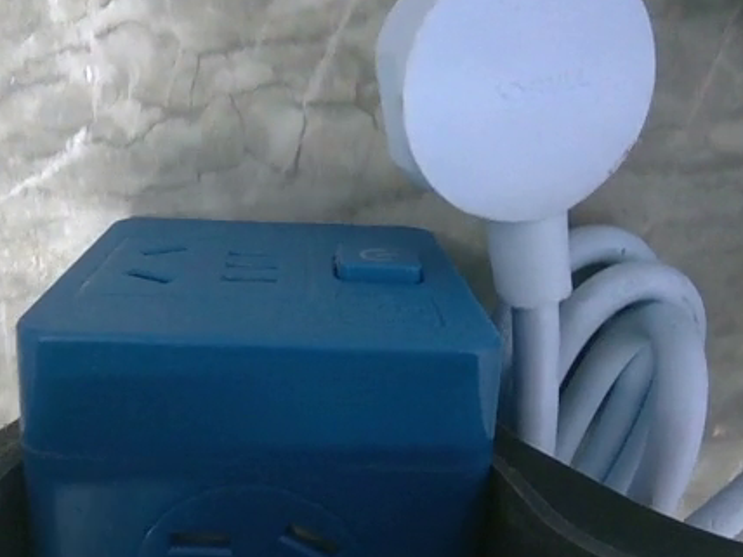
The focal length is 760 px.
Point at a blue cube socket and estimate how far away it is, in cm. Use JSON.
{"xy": [263, 356], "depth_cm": 8.8}
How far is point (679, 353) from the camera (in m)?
0.131
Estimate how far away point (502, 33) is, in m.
0.095
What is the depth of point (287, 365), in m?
0.088
